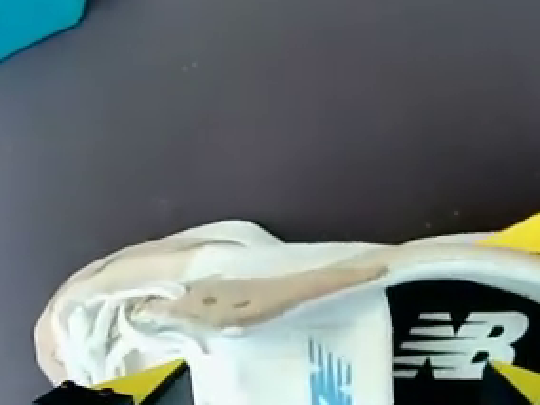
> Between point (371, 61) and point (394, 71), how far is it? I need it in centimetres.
1.4
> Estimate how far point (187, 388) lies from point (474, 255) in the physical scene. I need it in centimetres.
8.8
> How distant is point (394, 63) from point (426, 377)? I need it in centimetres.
15.6
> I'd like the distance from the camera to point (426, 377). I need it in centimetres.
14.6
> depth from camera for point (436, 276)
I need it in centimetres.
10.6
